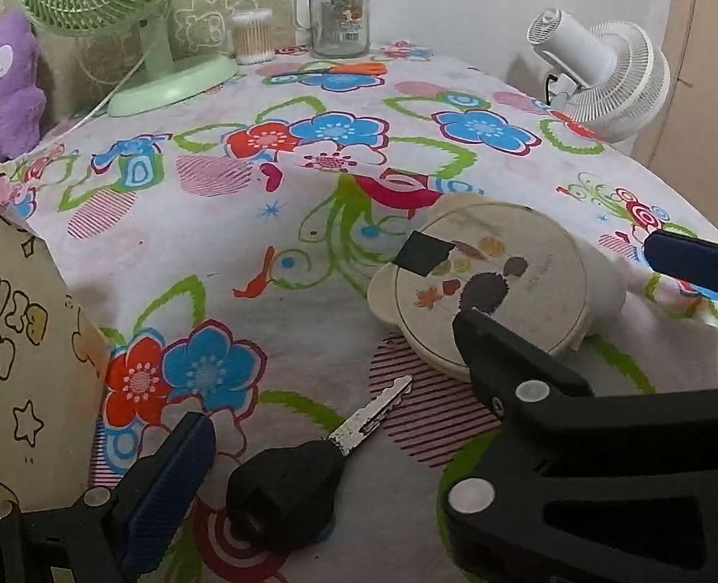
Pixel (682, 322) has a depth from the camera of 13.8 centimetres.
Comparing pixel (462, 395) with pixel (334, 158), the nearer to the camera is pixel (462, 395).
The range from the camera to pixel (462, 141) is 25.0 centimetres.
